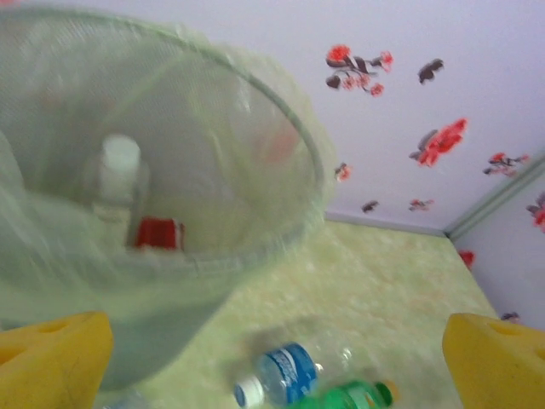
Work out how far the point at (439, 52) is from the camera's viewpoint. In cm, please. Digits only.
50.8
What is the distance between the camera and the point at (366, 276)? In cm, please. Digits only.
63.5
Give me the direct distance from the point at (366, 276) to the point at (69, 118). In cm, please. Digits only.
53.7
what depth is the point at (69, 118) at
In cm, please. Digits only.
31.2
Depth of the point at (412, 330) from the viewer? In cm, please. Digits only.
59.1
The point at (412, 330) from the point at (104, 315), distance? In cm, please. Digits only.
61.2
